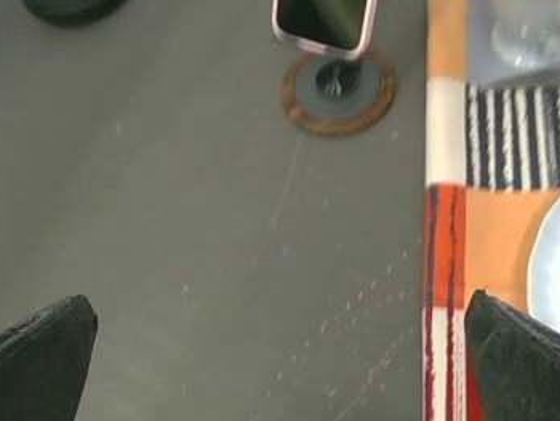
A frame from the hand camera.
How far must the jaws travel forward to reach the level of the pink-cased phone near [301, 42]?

31.1 centimeters.

